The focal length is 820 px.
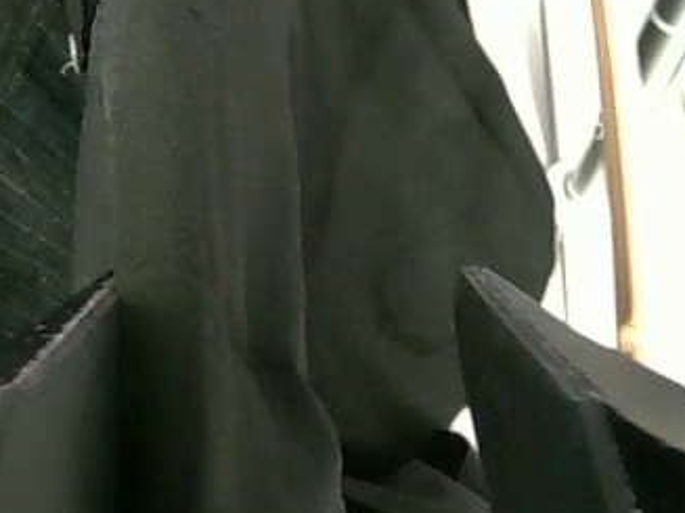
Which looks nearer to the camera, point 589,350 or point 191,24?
point 589,350

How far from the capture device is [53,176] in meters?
0.355

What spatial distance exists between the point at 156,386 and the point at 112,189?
3.4 cm

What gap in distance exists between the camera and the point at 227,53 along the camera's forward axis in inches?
5.87

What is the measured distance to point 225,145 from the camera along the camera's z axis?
146 millimetres

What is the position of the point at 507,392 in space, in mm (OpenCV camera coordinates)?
(24, 19, 121)

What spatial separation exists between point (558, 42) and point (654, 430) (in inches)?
22.00

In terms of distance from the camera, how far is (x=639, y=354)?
224 mm

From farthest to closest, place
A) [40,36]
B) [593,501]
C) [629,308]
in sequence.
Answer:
[40,36]
[629,308]
[593,501]

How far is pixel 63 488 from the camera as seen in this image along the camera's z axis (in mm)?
107

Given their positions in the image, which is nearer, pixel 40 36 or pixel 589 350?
pixel 589 350

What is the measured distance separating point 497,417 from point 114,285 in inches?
2.54

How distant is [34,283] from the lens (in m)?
0.378

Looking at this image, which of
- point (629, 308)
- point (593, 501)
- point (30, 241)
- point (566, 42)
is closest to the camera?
point (593, 501)

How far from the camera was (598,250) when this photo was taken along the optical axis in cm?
55.0

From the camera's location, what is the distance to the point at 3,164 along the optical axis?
31.9 cm

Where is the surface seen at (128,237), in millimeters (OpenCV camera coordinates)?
(-35, -3, 134)

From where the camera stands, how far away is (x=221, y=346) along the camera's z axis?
0.462 ft

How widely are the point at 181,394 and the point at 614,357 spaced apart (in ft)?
0.230

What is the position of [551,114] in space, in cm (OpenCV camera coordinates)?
(15.2, -10.4, 59.5)

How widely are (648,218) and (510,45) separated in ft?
1.352

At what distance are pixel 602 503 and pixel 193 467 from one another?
0.247 ft

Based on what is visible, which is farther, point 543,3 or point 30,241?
point 543,3
